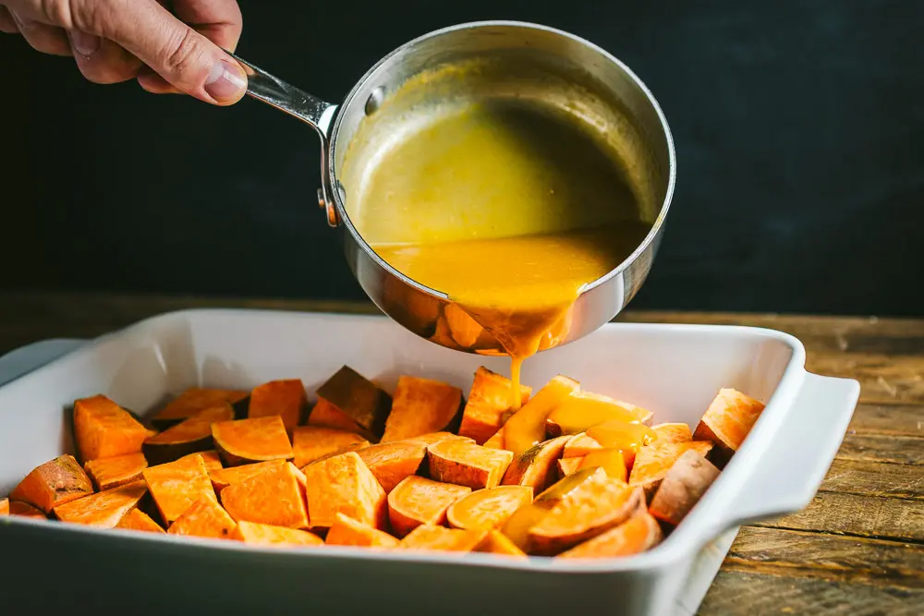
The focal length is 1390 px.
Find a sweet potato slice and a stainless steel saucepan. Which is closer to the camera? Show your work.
Sweet potato slice: at (621, 538), depth ≈ 54.0 cm
Stainless steel saucepan: at (491, 77), depth ≈ 68.4 cm
Depths: 54.0 < 68.4
Closer: sweet potato slice
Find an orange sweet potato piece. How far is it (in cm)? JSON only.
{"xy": [103, 506], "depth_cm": 64.0}
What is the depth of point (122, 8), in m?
0.614
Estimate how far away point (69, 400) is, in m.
0.717
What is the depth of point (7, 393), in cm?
68.4
